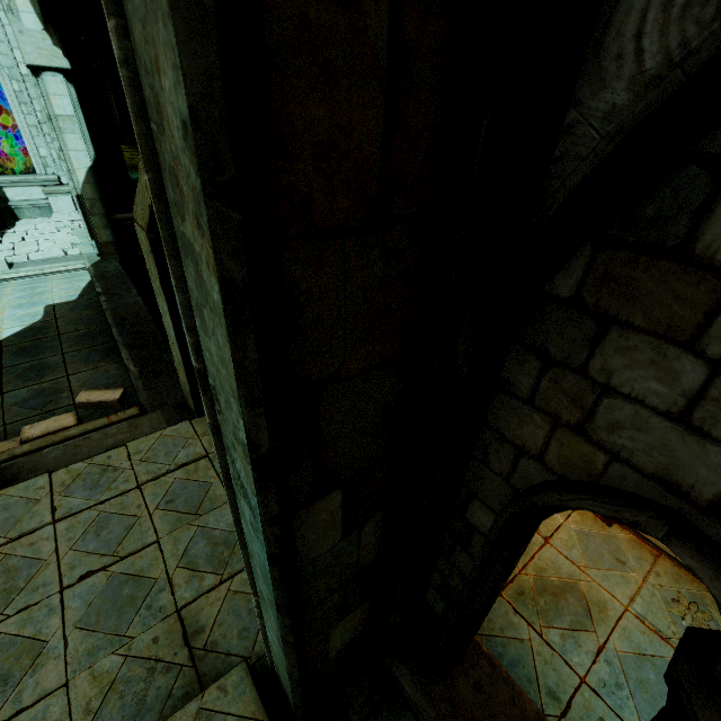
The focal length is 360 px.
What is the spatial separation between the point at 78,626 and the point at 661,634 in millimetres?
5784

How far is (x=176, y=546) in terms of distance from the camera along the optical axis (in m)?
4.09

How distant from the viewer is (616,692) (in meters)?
3.29

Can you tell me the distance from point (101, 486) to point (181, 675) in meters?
2.62

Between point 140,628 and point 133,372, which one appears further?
point 133,372

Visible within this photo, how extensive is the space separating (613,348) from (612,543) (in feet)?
15.2

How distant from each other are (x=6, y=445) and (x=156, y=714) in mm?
4543

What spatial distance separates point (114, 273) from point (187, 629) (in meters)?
9.26

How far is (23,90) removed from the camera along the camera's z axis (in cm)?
1305

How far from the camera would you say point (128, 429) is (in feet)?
18.6

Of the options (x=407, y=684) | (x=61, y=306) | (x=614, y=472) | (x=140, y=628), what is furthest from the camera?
(x=61, y=306)

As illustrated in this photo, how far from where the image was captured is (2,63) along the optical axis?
1249 cm

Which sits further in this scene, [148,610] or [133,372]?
[133,372]

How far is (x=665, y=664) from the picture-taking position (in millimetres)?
3488

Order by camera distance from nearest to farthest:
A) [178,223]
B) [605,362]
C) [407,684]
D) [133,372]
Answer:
1. [178,223]
2. [605,362]
3. [407,684]
4. [133,372]

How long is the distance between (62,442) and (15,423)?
1152 mm

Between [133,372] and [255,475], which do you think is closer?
[255,475]

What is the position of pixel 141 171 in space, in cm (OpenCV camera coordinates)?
(-264, -228, 435)

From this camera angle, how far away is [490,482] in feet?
6.03

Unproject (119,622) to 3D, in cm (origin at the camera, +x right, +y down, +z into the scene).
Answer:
(-233, 254, 349)

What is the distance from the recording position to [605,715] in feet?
10.4

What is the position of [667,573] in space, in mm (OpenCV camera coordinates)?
(3546, 2466, 4164)

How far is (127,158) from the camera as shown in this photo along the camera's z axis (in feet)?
73.4
